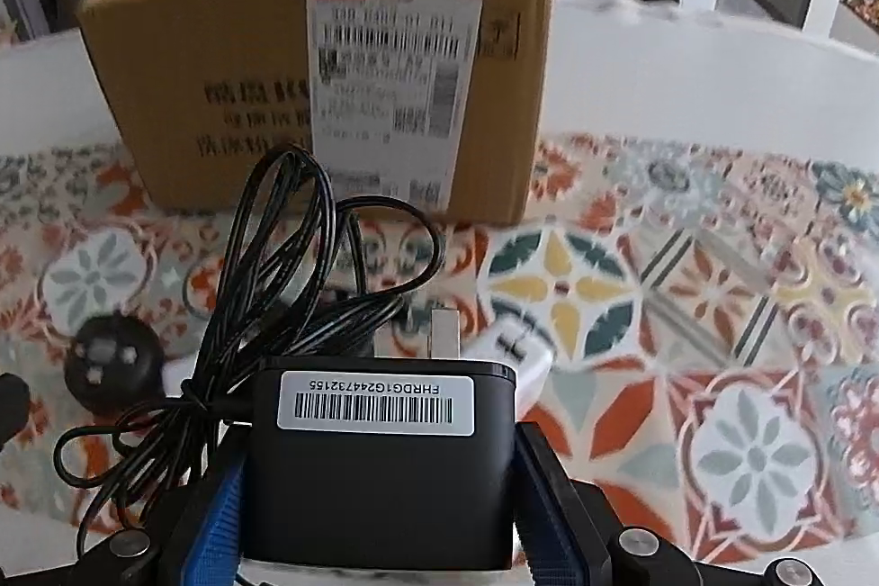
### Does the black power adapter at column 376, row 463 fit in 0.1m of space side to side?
Yes.

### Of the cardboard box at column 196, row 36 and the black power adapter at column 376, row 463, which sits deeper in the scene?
The cardboard box.

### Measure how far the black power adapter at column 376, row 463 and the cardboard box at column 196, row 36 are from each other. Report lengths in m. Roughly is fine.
0.22m.

